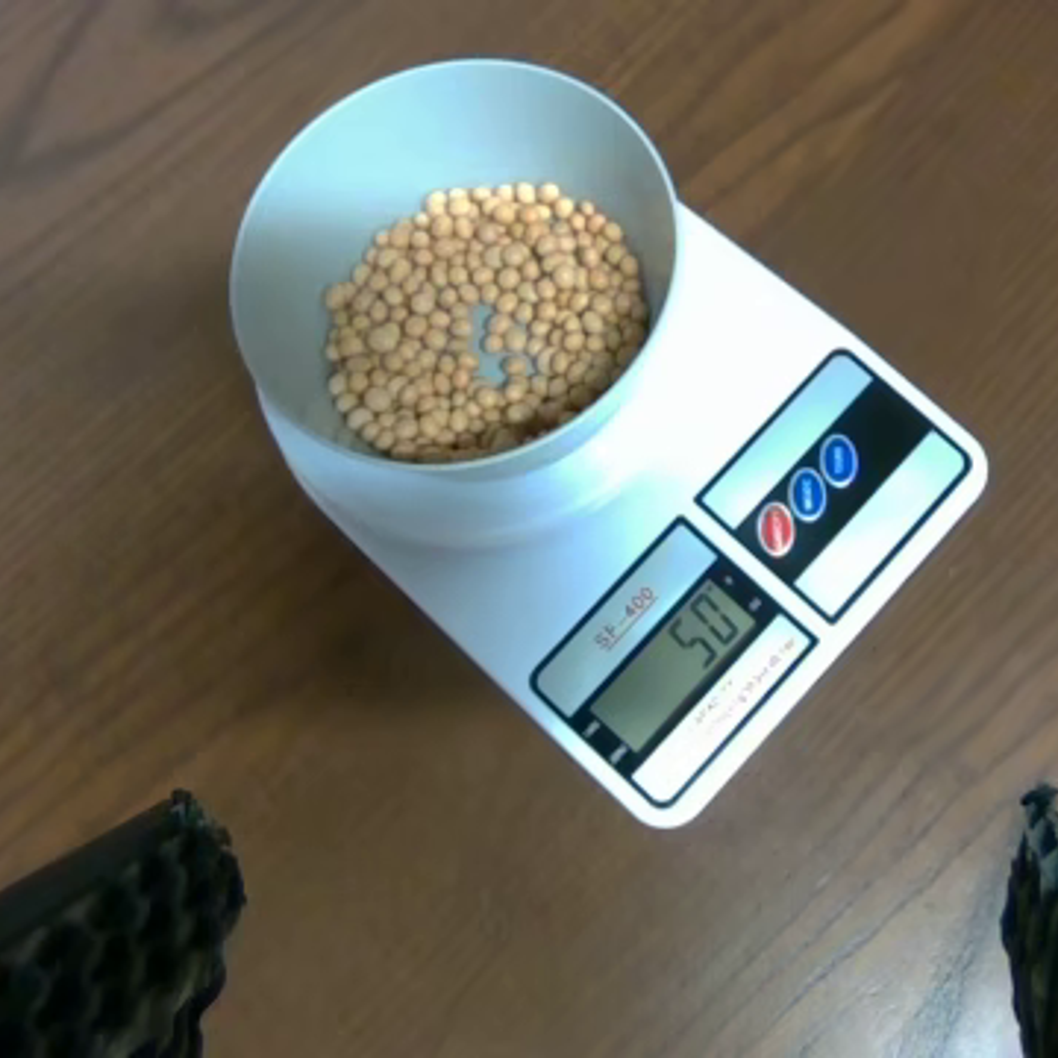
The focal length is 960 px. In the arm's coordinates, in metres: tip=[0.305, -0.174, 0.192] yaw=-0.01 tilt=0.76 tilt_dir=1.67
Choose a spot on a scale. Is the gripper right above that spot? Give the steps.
Scale: pixel (656, 562)
Where the gripper would land: (691, 836)
Error right in the image ≈ -0.009 m
Error up in the image ≈ 0.078 m
Image right, in the arm's axes = (cos(yaw), sin(yaw)) = (cos(-0.01), sin(-0.01)) = (1.000, -0.010)
Image up, in the arm's axes = (-sin(yaw), cos(yaw)) = (0.010, 1.000)
Move = error right × image right + error up × image up = -0.009 × (1.000, -0.010) + 0.078 × (0.010, 1.000) = (-0.008, 0.078) m
Goal = tip + move = (0.305, -0.174) + (-0.008, 0.078) = (0.297, -0.096) m
Length of the move = √((-0.008)² + 0.078²) = 0.078 m
Lined up (within 0.02 m)? 0.078 ≥ 0.02, so no
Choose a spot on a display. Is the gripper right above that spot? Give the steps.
Display: pixel (695, 642)
Where the gripper would land: (691, 836)
Error right in the image ≈ 0.002 m
Error up in the image ≈ 0.055 m
Image right, in the arm's axes = (cos(yaw), sin(yaw)) = (cos(-0.01), sin(-0.01)) = (1.000, -0.010)
Image up, in the arm's axes = (-sin(yaw), cos(yaw)) = (0.010, 1.000)
Move = error right × image right + error up × image up = 0.002 × (1.000, -0.010) + 0.055 × (0.010, 1.000) = (0.003, 0.055) m
Goal = tip + move = (0.305, -0.174) + (0.003, 0.055) = (0.308, -0.119) m
Length of the move = √(0.003² + 0.055²) = 0.055 m
Lined up (within 0.02 m)? 0.055 ≥ 0.02, so no
